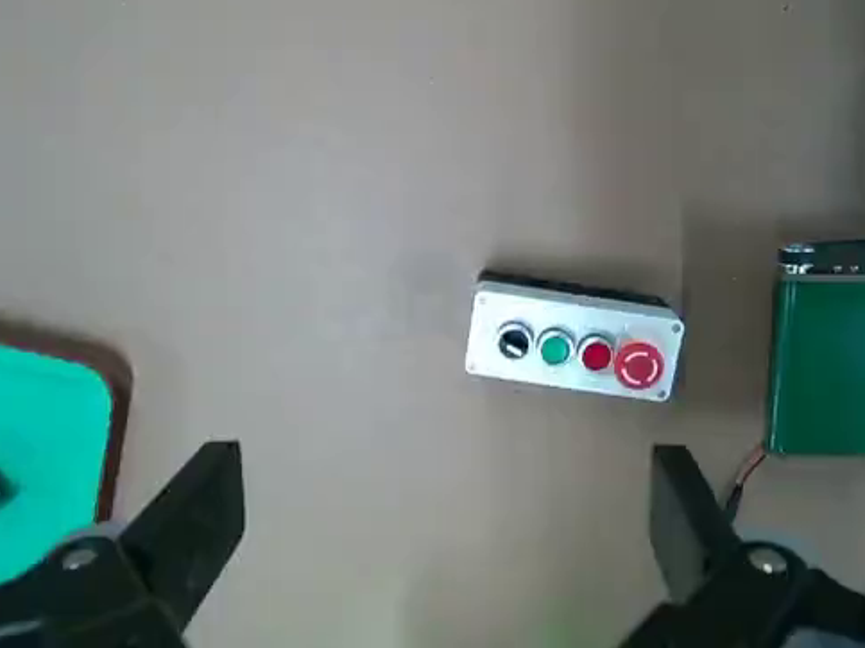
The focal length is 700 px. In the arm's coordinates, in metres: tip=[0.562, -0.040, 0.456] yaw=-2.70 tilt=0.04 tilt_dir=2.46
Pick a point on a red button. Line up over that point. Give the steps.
Red button: at (638, 364)
Where the gripper would land: (478, 202)
Gap right in the picture ≈ 0.124 m
Gap up in the picture ≈ -0.118 m
Picture right, in the arm's axes = (cos(yaw), sin(yaw)) = (cos(-2.70), sin(-2.70)) = (-0.904, -0.427)
Picture up, in the arm's axes = (-sin(yaw), cos(yaw)) = (0.427, -0.904)
Move = gap right · picture right + gap up · picture up = 0.124 · (-0.904, -0.427) + (-0.118) · (0.427, -0.904) = (-0.162, 0.054) m
New position = tip + move = (0.562, -0.040) + (-0.162, 0.054) = (0.400, 0.014) m
Distance to move = √((-0.162)² + 0.054²) = 0.171 m
Lined up to begin with (within 0.02 m)? 0.171 ≥ 0.02, so no
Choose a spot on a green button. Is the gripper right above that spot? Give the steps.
Green button: at (554, 349)
Where the gripper would land: (478, 202)
Gap right in the picture ≈ 0.059 m
Gap up in the picture ≈ -0.109 m
Picture right, in the arm's axes = (cos(yaw), sin(yaw)) = (cos(-2.70), sin(-2.70)) = (-0.904, -0.427)
Picture up, in the arm's axes = (-sin(yaw), cos(yaw)) = (0.427, -0.904)
Move = gap right · picture right + gap up · picture up = 0.059 · (-0.904, -0.427) + (-0.109) · (0.427, -0.904) = (-0.100, 0.073) m
New position = tip + move = (0.562, -0.040) + (-0.100, 0.073) = (0.462, 0.033) m
Distance to move = √((-0.100)² + 0.073²) = 0.124 m
Lined up (within 0.02 m)? 0.124 ≥ 0.02, so no
